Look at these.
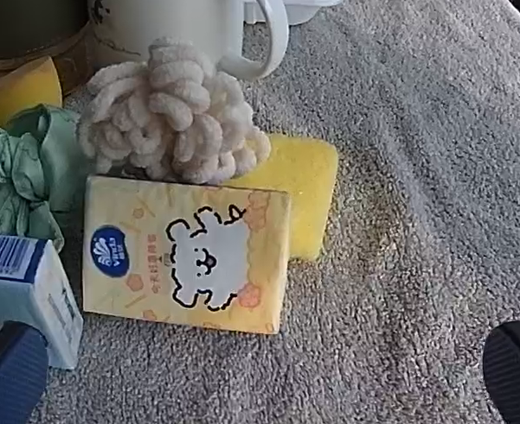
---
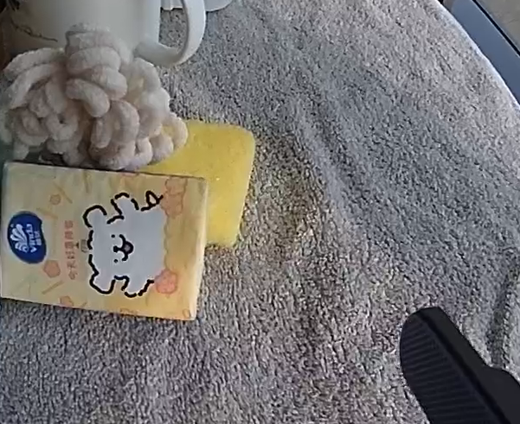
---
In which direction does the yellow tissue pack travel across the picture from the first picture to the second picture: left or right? left
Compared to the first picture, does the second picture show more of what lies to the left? no
